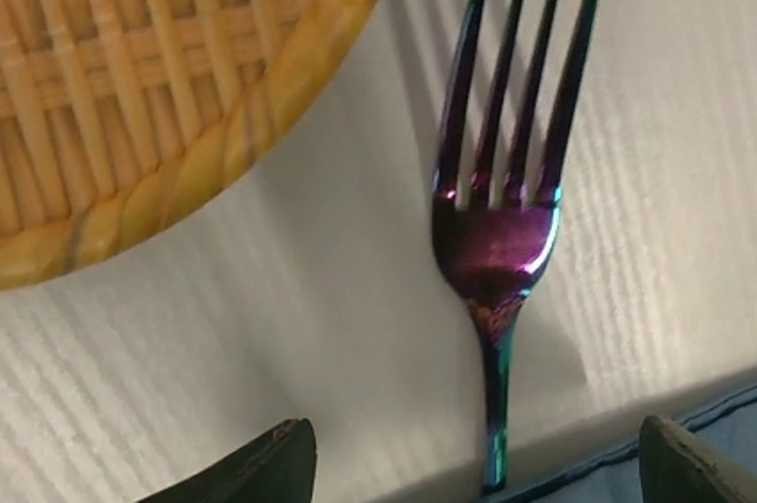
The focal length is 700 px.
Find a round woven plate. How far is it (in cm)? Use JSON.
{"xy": [93, 70], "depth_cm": 10.5}
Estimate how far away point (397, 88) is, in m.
0.129
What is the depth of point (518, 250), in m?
0.142
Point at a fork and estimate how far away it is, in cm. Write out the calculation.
Location: (493, 234)
Opposite edges: (433, 210), (556, 231)
Apparent size = sqrt((556 - 433)^2 + (231 - 210)^2) = 125 px
Actual size ≈ 2.5 cm
Depth = focal length * actual size / apparent size = 700 * 2.5 / 125 = 14.0 cm
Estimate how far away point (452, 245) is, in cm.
14.0
